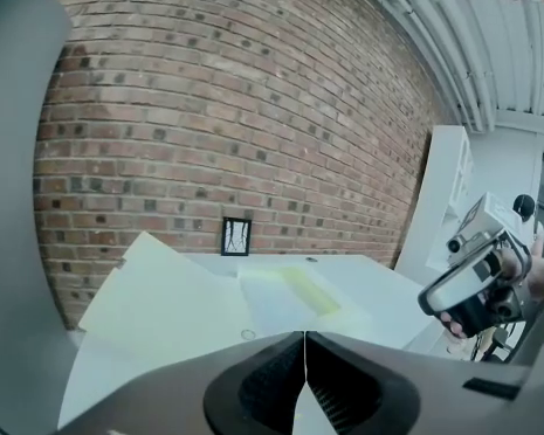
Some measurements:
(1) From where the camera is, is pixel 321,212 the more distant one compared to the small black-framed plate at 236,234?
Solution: yes
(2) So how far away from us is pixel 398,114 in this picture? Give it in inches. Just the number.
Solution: 37.3
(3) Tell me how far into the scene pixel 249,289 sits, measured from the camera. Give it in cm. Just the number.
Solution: 47.7
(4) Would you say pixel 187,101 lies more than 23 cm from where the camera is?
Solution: yes
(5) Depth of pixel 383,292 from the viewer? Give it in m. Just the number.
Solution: 0.566
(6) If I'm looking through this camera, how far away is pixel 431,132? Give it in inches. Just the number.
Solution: 46.0
